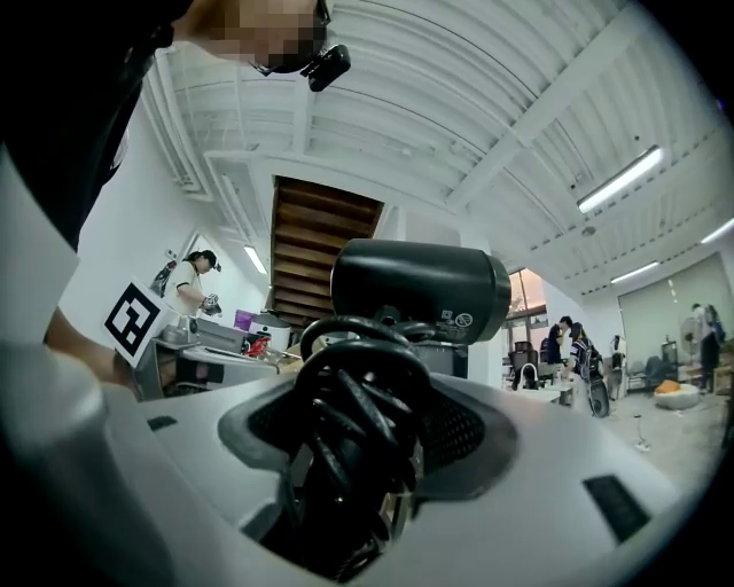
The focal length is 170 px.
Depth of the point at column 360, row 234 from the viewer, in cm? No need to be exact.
around 210 centimetres

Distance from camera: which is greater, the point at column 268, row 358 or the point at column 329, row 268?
the point at column 329, row 268

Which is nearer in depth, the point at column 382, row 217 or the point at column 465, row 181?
the point at column 465, row 181

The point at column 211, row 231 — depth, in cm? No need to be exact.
around 220 centimetres

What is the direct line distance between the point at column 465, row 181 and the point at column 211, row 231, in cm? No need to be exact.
around 369 centimetres

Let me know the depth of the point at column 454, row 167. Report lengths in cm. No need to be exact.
around 141 centimetres

